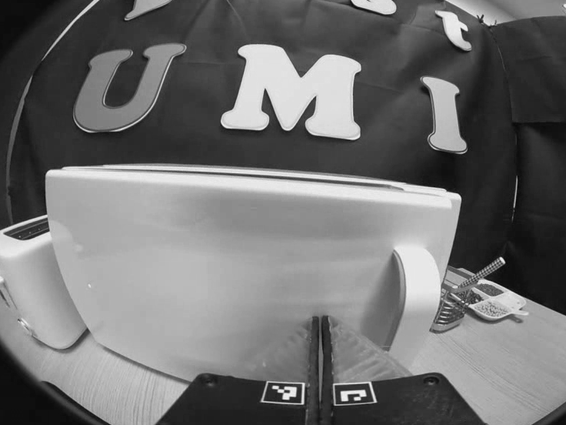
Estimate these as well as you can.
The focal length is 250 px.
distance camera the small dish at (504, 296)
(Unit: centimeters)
31.4
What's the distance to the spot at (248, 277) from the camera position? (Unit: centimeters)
13.1
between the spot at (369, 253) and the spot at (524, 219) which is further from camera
spot at (524, 219)
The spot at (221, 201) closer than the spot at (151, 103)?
yep
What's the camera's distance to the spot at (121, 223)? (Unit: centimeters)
12.3
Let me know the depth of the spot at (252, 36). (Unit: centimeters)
47.1
